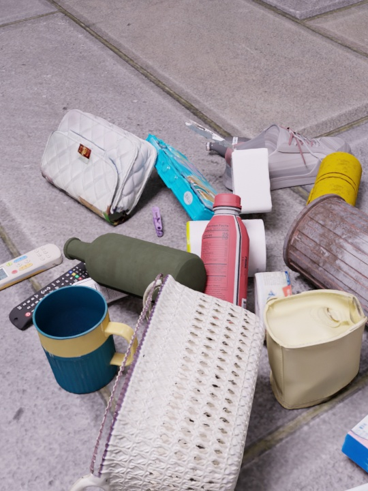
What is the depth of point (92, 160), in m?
0.97
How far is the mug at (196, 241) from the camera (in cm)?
87.1
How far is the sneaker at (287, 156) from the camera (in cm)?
104.7
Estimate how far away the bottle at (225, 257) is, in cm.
79.5
